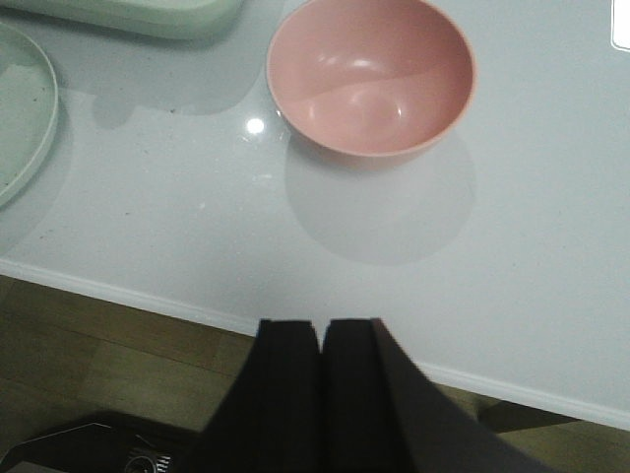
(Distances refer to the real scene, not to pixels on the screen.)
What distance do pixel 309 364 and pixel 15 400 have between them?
1194mm

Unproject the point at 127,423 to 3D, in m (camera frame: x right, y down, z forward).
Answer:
(-0.386, 0.414, 1.022)

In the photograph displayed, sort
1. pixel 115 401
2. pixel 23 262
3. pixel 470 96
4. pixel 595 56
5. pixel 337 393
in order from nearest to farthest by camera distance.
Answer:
pixel 337 393
pixel 470 96
pixel 23 262
pixel 595 56
pixel 115 401

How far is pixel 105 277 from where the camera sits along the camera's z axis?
1.034ft

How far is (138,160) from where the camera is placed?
1.149ft

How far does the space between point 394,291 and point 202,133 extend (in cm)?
18.1

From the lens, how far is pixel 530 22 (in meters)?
0.411

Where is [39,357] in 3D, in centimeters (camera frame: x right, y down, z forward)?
(-60.0, 29.1, 107.8)

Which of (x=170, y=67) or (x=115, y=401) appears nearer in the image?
(x=170, y=67)

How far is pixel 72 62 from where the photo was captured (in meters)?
0.382

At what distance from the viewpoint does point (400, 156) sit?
0.290 metres

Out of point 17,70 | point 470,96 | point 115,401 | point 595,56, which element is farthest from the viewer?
point 115,401

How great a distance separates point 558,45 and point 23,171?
0.414 m

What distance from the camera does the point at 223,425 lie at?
76 mm

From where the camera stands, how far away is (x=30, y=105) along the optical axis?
0.360 meters

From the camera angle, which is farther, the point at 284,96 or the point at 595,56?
the point at 595,56

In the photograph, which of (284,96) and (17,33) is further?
(17,33)

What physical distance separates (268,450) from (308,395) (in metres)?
0.014

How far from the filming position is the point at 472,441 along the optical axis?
0.227ft

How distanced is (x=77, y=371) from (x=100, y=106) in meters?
0.884

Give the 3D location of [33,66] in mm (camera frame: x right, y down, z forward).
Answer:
(-212, -121, 372)

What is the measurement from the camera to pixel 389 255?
0.324 m

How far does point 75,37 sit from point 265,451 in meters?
0.412
